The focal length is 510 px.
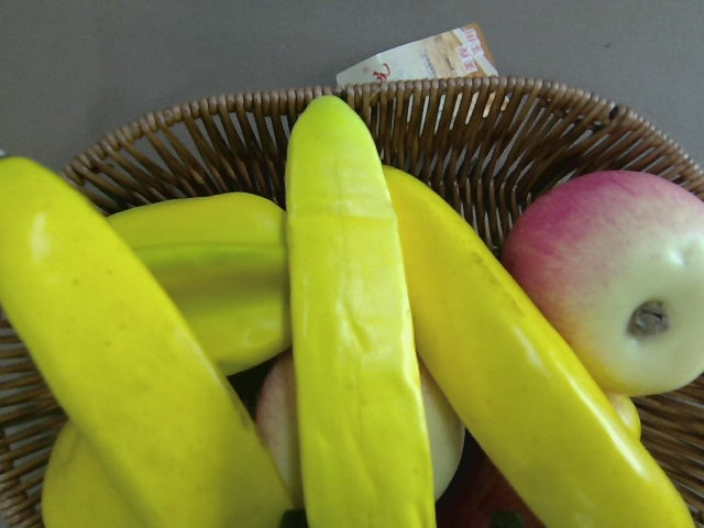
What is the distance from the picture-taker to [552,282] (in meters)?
0.167

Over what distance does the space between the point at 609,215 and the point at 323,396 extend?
109mm

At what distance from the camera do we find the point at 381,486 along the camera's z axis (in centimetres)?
12.4

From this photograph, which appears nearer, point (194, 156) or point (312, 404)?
point (312, 404)

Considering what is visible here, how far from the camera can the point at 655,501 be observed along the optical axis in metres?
0.143

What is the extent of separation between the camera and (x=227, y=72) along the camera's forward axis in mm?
229

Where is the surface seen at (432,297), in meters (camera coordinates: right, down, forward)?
(0.025, 0.011, 0.157)

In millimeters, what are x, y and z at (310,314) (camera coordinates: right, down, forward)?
(-11, 14, 136)

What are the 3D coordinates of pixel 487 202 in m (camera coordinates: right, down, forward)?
(0.061, -0.027, 0.231)

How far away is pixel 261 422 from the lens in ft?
0.520

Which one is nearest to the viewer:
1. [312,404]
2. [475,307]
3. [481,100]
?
[312,404]

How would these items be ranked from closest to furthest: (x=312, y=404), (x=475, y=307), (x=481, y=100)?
(x=312, y=404)
(x=475, y=307)
(x=481, y=100)

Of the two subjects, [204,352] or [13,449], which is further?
[13,449]

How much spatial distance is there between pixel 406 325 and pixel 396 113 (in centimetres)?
9.5

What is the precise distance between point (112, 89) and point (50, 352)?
14.5cm

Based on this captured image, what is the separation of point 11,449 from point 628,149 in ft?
0.891

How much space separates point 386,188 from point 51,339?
0.099 meters

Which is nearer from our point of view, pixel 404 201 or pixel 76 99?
pixel 404 201

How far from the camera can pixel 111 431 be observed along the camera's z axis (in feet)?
0.414

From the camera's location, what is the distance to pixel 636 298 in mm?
161

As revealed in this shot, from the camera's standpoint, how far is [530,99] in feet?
0.638

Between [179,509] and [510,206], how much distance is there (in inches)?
7.03

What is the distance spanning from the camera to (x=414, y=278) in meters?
0.160
